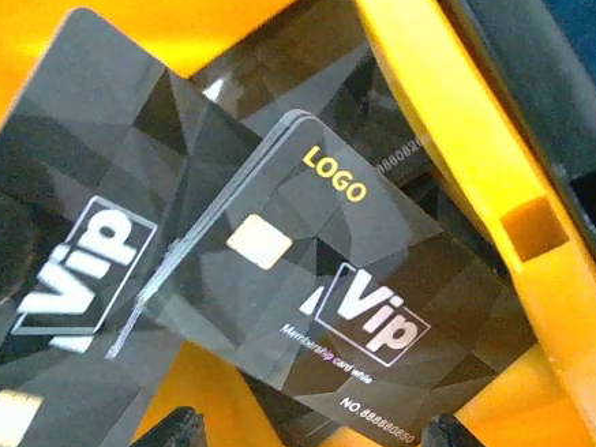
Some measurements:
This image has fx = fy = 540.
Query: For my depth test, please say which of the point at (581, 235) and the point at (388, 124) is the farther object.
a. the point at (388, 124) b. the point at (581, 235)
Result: a
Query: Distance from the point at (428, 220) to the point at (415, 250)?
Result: 0.7 cm.
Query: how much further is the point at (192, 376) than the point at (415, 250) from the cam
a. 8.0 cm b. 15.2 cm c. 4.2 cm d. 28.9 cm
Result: c
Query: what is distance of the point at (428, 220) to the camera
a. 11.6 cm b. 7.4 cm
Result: a
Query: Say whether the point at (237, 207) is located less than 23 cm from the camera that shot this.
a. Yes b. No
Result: a
